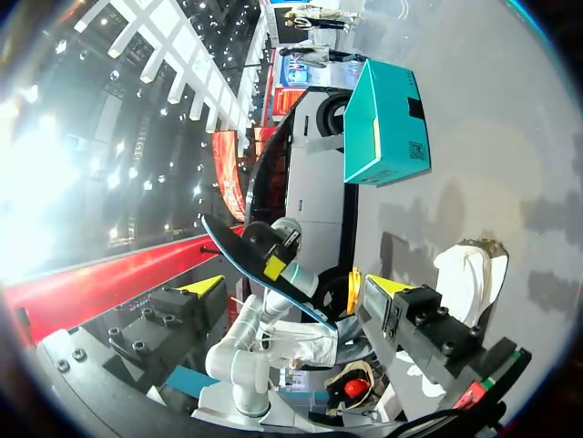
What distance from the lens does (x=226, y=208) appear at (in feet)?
24.358

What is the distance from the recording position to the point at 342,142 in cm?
87.1

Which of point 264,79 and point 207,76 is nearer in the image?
point 207,76

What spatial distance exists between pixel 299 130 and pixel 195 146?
17.259ft

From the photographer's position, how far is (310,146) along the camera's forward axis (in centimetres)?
86.6

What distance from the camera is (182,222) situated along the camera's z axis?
19.933 feet

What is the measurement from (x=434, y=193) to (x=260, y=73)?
29.868 ft

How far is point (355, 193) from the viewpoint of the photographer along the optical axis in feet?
8.614

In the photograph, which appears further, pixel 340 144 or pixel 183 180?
pixel 183 180

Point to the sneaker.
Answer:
(469, 273)

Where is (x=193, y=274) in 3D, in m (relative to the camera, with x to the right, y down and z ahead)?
(-3.810, 2.413, 6.384)

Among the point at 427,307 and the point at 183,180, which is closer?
the point at 427,307

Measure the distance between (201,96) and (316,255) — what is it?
6.955 metres

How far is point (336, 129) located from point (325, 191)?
95.6 centimetres

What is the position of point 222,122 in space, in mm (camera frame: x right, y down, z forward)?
(-2930, -3634, 7033)

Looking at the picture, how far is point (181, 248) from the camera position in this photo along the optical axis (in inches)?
226.93

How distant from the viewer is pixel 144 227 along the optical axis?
460.8cm

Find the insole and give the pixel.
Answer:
(239, 258)

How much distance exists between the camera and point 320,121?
2.649 meters
